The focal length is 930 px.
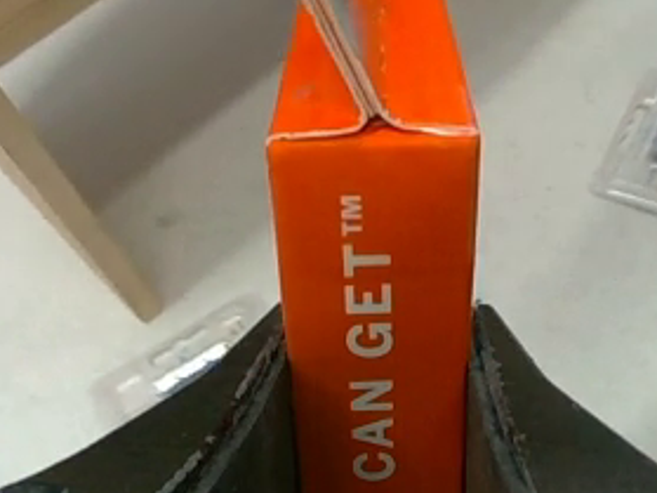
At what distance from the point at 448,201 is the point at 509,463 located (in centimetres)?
3.7

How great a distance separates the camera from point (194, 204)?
0.59 meters

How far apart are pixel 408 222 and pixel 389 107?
0.01 meters

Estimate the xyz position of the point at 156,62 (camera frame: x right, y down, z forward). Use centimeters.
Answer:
(-12.0, -13.0, 66.4)

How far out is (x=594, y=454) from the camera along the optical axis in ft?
0.28

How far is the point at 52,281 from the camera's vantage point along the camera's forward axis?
0.58 metres

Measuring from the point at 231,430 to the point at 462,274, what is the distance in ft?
0.12

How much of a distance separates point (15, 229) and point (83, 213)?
165mm

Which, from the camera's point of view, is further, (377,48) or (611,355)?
(611,355)

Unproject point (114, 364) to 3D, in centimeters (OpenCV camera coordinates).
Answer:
(-11.9, 6.6, 53.9)

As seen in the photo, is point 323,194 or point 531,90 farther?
point 531,90

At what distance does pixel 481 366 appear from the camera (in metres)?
0.11

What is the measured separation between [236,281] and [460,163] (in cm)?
45.0

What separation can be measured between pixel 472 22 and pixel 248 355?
1.770 feet

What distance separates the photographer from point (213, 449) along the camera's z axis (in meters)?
0.09

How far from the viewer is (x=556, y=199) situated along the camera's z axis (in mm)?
533

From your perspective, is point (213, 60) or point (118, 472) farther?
point (213, 60)

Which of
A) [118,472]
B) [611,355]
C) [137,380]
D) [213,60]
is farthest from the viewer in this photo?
[213,60]

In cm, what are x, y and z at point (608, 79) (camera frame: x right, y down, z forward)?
(17.8, -10.6, 57.0)

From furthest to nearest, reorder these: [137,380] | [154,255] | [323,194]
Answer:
[154,255], [137,380], [323,194]

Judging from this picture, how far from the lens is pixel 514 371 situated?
0.11 m

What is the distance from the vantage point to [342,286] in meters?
0.12

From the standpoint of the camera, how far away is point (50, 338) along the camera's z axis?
559 mm
